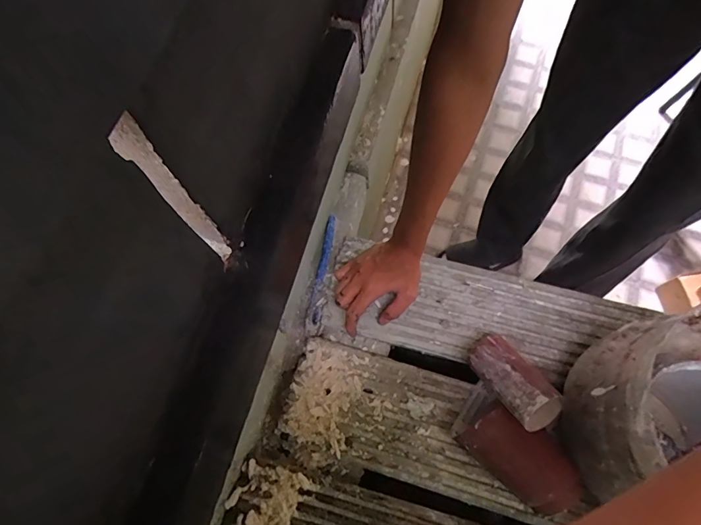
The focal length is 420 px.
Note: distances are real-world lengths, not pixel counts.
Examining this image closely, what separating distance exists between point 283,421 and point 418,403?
17.8 cm

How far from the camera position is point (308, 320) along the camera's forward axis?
1.989ft

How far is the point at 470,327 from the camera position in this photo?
23.36 inches

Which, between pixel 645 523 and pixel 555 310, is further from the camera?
pixel 555 310

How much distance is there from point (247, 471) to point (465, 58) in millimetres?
514

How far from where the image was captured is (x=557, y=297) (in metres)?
0.60

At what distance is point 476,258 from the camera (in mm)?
1112

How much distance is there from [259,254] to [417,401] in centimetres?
32.0

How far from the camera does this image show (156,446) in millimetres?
303

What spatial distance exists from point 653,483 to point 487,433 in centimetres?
27.9

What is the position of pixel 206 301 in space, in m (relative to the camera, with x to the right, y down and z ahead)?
(-0.109, 0.030, 0.318)

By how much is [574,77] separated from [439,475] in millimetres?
601

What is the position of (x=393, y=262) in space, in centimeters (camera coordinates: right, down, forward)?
(6.0, 0.0, 57.8)

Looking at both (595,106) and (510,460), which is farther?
(595,106)

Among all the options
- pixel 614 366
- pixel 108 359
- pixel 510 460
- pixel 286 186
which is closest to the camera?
pixel 108 359

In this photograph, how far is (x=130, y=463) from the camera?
29.0cm

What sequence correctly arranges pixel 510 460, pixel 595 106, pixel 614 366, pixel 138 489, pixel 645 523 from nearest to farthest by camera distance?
pixel 645 523 → pixel 138 489 → pixel 614 366 → pixel 510 460 → pixel 595 106

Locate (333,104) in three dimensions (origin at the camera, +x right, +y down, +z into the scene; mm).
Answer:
(-17, -158, 421)

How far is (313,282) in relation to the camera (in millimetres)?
636

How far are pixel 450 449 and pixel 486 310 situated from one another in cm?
19.3

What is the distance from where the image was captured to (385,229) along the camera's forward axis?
1.26 meters

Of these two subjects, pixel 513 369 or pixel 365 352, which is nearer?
pixel 513 369

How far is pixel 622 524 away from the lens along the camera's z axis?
0.20m
